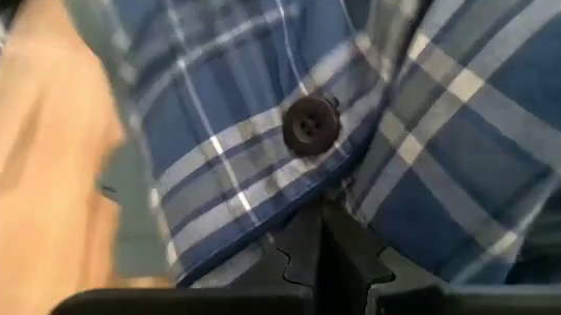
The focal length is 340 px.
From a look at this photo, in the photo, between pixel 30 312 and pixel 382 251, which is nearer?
pixel 382 251

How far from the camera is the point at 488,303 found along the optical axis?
0.110 ft

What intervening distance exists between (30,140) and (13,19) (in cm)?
28.1

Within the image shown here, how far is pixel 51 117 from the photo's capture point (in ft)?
0.932

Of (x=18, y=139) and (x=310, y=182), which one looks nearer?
(x=310, y=182)

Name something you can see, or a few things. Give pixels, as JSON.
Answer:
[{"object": "dark button", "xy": [311, 125]}]

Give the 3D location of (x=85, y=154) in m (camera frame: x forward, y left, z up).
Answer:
(0.238, 0.137, 0.002)

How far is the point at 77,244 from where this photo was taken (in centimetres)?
19.9

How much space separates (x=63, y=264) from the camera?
0.195 m

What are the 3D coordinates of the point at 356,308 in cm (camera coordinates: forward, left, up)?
(6.6, -1.5, -3.0)

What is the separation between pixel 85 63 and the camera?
12.00 inches

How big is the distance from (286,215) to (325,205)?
1.2 centimetres

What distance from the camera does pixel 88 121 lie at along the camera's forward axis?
257 mm

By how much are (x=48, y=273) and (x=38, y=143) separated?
12.4 centimetres

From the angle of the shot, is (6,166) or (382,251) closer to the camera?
(382,251)

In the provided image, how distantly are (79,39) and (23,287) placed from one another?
0.239 meters

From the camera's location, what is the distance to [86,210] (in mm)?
210

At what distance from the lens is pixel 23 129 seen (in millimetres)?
297
